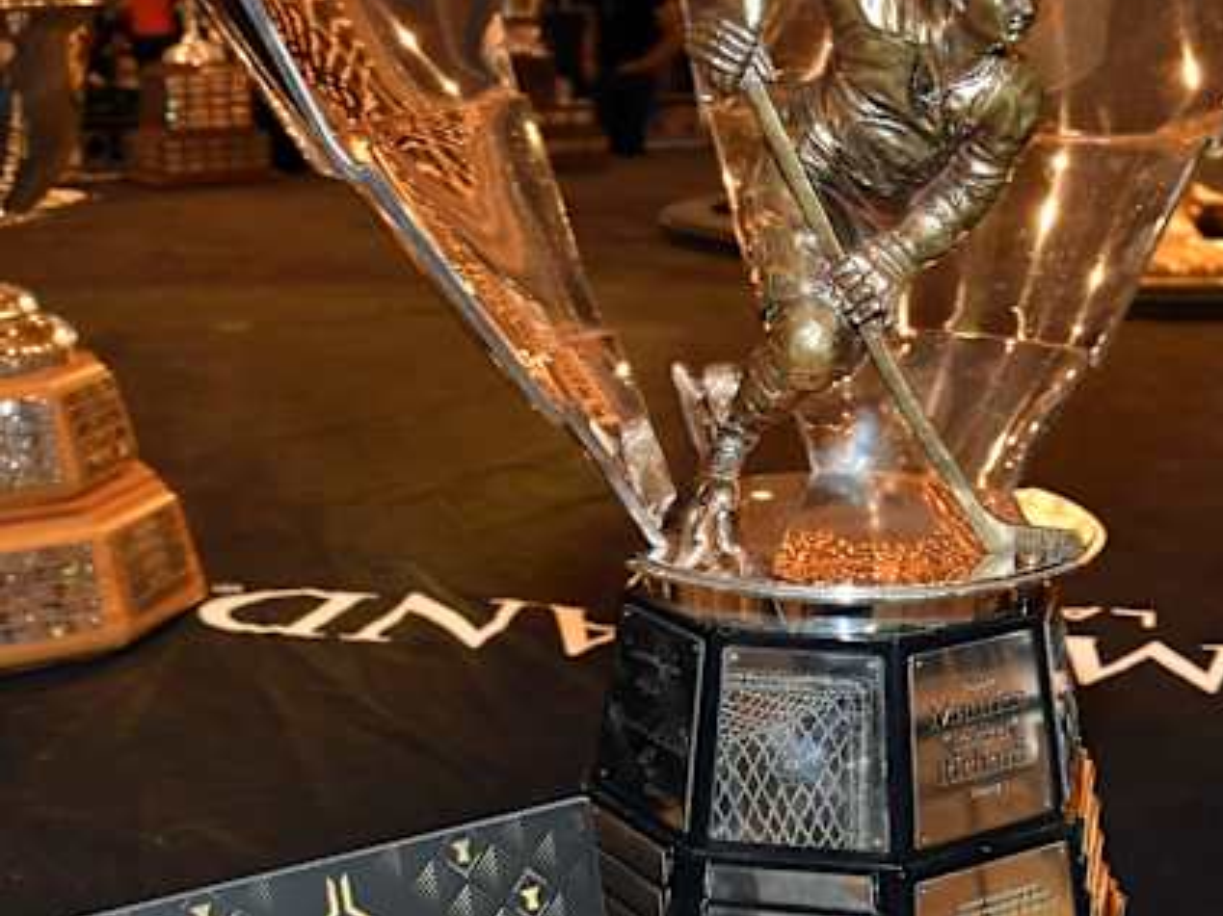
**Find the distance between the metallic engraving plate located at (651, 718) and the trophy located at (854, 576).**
approx. 0.10 m

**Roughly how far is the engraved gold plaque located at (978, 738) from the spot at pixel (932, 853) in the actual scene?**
approx. 0.05 m

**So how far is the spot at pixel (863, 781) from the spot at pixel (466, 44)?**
approx. 0.35 m

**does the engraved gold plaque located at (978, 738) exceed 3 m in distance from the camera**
no

